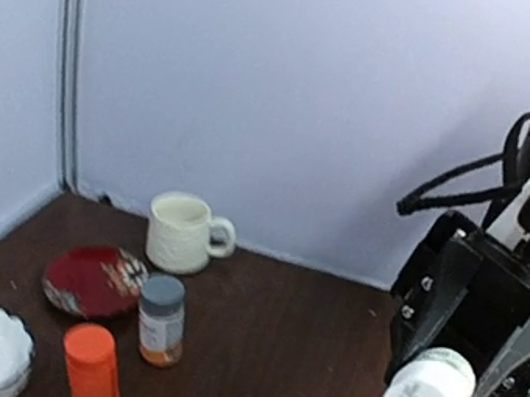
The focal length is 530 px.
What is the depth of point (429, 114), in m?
0.77
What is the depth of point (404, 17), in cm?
71.3
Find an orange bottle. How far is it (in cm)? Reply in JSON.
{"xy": [91, 349], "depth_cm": 48.1}
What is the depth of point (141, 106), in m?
0.88
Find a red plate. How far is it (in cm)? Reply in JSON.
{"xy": [94, 281], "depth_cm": 71.3}
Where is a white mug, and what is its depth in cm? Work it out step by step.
Location: (184, 229)
Endpoints: (148, 232), (234, 232)
Size in pixels = 234 - 148 = 86 px
Actual size ≈ 13.1 cm
Depth = focal length · actual size / size in pixels = 530 · 13.1 / 86 = 80.7 cm
